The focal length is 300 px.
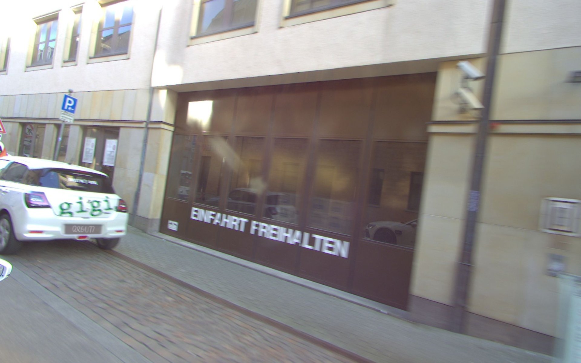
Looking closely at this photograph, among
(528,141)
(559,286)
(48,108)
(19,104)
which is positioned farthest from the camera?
(19,104)

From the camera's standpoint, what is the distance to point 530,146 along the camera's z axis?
418cm

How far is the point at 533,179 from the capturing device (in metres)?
4.13

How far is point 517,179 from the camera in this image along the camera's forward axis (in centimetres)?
422

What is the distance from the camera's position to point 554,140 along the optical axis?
159 inches

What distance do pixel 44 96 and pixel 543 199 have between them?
52.4 ft

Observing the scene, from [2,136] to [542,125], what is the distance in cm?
1863

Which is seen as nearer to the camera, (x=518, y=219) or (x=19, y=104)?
(x=518, y=219)

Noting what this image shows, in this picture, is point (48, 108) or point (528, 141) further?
point (48, 108)

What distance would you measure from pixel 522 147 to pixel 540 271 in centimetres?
165

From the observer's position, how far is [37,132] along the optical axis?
12.3 metres

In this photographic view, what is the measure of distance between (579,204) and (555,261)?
0.77 m

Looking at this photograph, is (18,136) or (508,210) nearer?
(508,210)

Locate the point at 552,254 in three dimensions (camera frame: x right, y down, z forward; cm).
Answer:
(345, 83, 396)

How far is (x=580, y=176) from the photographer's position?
152 inches

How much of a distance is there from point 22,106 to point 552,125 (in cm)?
1774

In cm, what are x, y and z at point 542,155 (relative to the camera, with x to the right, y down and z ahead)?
(343, -46, 410)

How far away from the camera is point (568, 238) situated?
3.88m

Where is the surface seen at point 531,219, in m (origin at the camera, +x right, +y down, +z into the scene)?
(3.30, 0.39, 4.11)

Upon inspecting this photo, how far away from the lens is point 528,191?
4147 mm

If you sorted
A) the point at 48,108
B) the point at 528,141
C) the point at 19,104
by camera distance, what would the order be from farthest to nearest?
the point at 19,104 → the point at 48,108 → the point at 528,141

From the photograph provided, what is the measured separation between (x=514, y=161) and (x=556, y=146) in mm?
488

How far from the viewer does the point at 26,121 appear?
12592 millimetres
